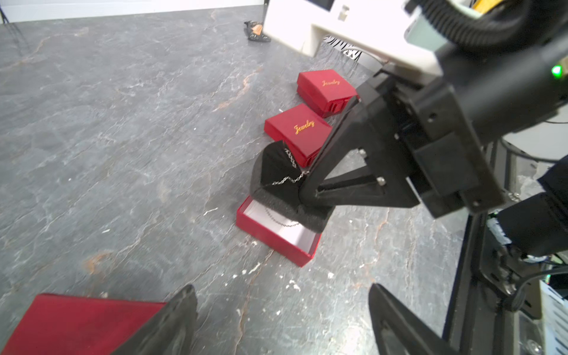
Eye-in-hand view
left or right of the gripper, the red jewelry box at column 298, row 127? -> right
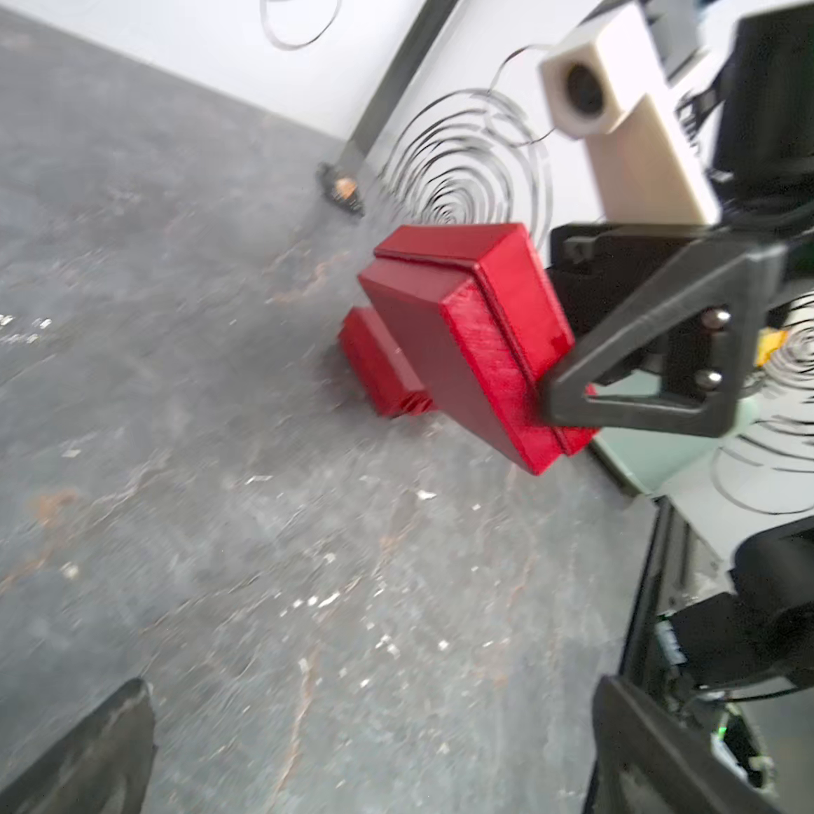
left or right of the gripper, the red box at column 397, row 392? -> right
